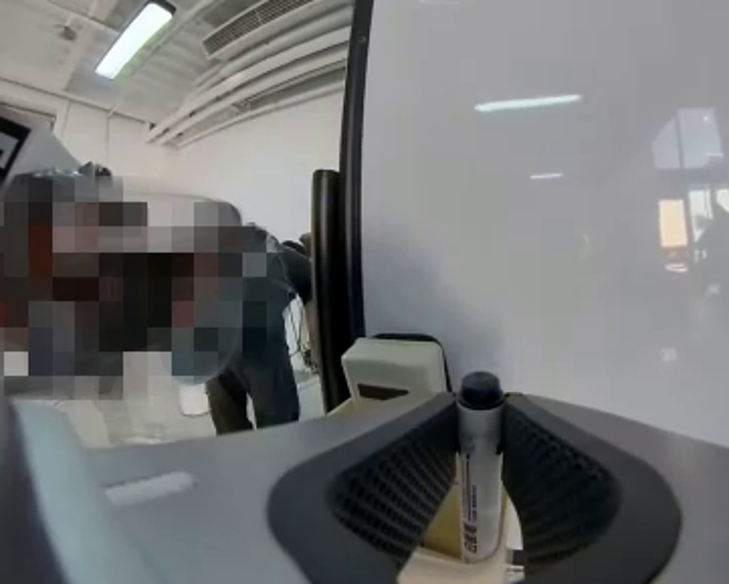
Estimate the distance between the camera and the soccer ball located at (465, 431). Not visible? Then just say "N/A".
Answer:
N/A
